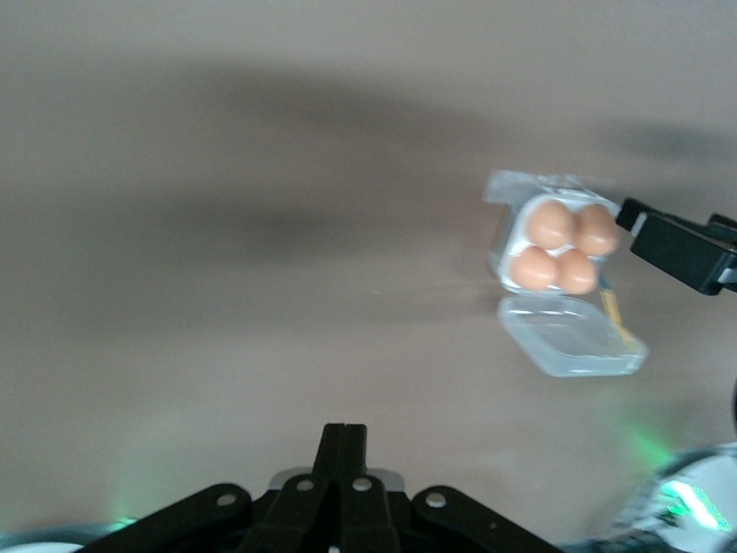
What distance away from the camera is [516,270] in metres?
0.408

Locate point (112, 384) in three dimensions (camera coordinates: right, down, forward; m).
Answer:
(-0.252, 0.100, 0.430)

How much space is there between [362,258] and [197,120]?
0.585ft

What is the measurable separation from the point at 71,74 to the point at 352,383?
0.372 metres

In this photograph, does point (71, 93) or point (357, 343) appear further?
point (357, 343)

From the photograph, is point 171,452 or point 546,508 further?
point 546,508

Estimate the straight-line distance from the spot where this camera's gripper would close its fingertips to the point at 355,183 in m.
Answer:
0.255

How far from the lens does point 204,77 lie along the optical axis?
30.7 centimetres

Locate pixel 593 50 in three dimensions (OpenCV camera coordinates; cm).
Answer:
(17.9, -18.7, 35.7)

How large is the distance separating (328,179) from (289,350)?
0.185m

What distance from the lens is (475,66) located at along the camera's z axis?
344 millimetres

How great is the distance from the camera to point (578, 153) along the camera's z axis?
40.6 cm

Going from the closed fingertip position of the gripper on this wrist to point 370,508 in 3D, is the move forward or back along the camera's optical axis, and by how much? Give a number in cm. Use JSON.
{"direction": "back", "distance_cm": 5.9}

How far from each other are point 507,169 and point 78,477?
55.2 cm

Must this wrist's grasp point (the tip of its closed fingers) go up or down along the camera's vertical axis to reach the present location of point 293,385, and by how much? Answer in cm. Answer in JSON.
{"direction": "down", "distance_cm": 5.0}

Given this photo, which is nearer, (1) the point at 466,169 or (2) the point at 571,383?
(1) the point at 466,169

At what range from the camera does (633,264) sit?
501 mm

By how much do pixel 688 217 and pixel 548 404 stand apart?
0.292 metres

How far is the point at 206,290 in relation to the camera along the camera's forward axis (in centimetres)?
39.8

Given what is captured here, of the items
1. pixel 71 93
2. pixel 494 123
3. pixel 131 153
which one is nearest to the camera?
pixel 71 93

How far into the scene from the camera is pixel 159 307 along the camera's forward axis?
0.396 meters

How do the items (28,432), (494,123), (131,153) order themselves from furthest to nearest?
(28,432) > (494,123) > (131,153)

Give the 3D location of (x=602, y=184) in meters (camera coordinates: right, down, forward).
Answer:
(0.224, -0.094, 0.431)

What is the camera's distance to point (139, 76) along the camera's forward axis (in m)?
0.298

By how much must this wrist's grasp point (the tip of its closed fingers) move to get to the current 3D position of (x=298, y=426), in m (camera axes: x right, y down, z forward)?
(-0.076, 0.108, 0.358)

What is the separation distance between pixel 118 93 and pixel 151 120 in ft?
0.082

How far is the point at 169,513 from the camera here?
0.103 meters
